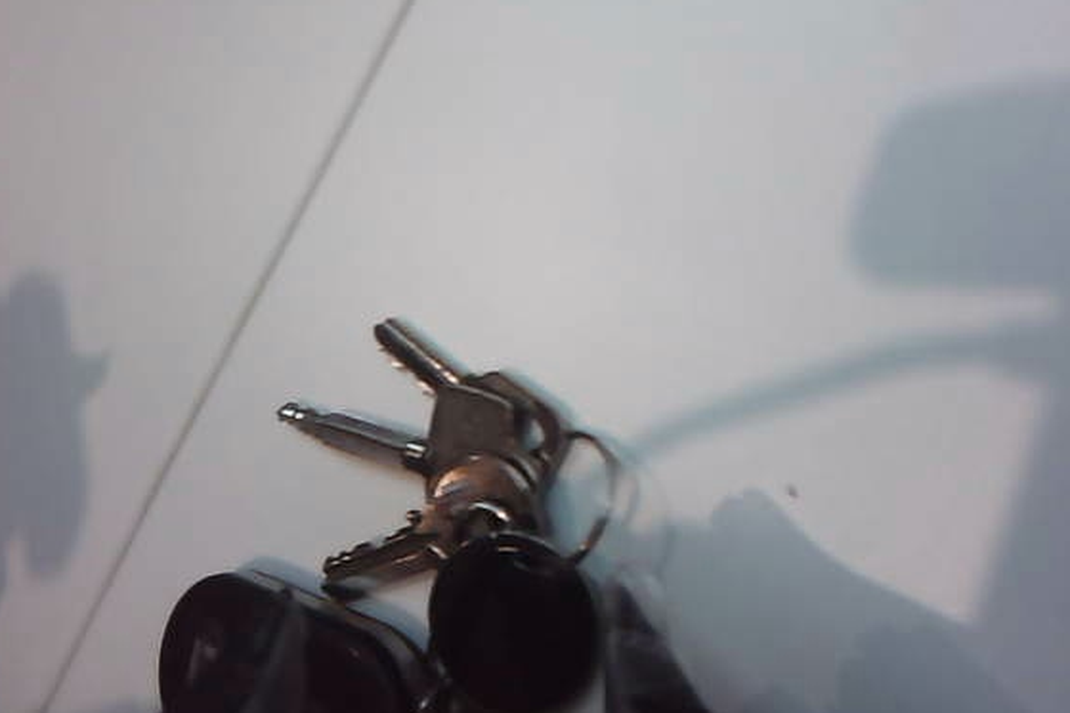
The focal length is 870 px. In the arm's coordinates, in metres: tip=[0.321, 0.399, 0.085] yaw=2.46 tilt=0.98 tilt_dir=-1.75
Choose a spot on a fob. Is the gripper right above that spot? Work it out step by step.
Fob: pixel (283, 656)
Where the gripper would land: (652, 578)
Error right in the picture ≈ -0.009 m
Error up in the picture ≈ -0.005 m
Picture right, in the arm's axes = (cos(yaw), sin(yaw)) = (cos(2.46), sin(2.46)) = (-0.777, 0.630)
Picture up, in the arm's axes = (-sin(yaw), cos(yaw)) = (-0.630, -0.777)
Move = error right · picture right + error up · picture up = -0.009 · (-0.777, 0.630) + (-0.005) · (-0.630, -0.777) = (0.010, -0.002) m
Goal = tip + move = (0.321, 0.399) + (0.010, -0.002) = (0.331, 0.397) m
Length of the move = √(0.010² + (-0.002)²) = 0.010 m
Lined up (within 0.02 m)? 0.010 < 0.02, so yes
